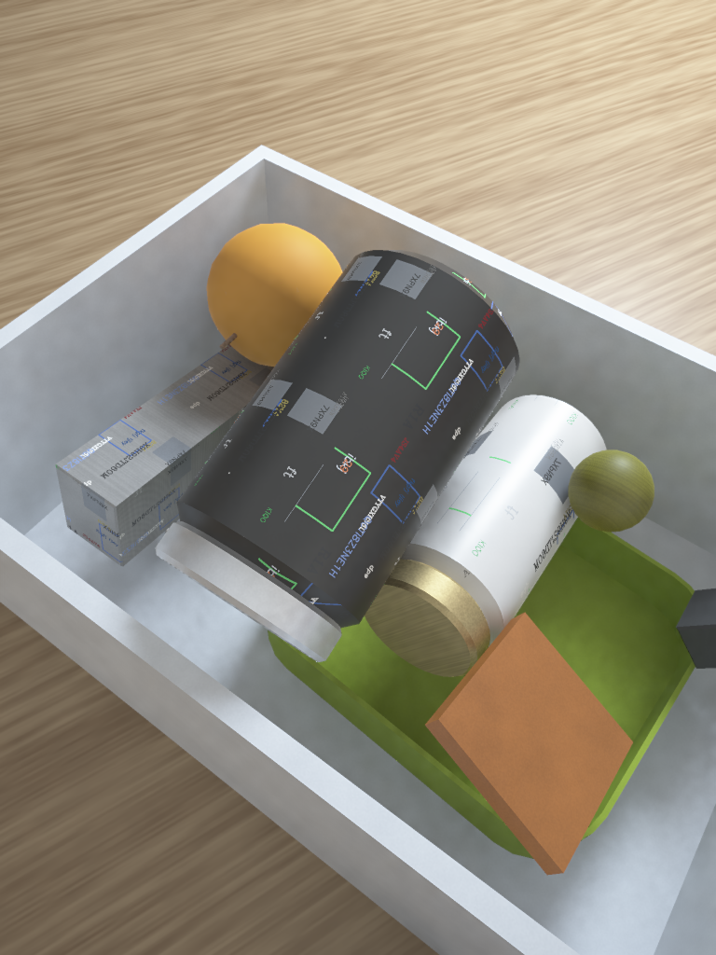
Q1. How far into the scene is the tile at (532, 741), counting from the camera in metres? Tell me briefly.
A1. Depth: 0.282 meters.

Q2. how far apart the jar at (345, 448) and the tile at (532, 741)
(in metres) Tell me briefly.
A2. 0.128 meters or so.

Q3. nearer the camera? the ball at (611, 491) or the jar at (345, 448)
Tell me briefly.
A3. The jar, by the look of it.

Q4. What's the camera depth reading for the point at (666, 400) in metres? Tell me briefly.
A4. Estimated at 0.378 meters.

Q5. With the point at (396, 491) as zero, what's the depth of the point at (182, 394) in metres? Tell me briefly.
A5. Close to 0.111 meters.

Q6. Camera distance of the point at (362, 948) in metres? Tell me briefly.
A6. I'd say 0.320 meters.

Q7. How far is the point at (174, 543) from where the picture was taken in metres? Tell me briefly.
A7. 0.266 meters or so.

Q8. Quick sanity check: the point at (368, 423) more than 0.1 meters out from the camera?
A8. yes

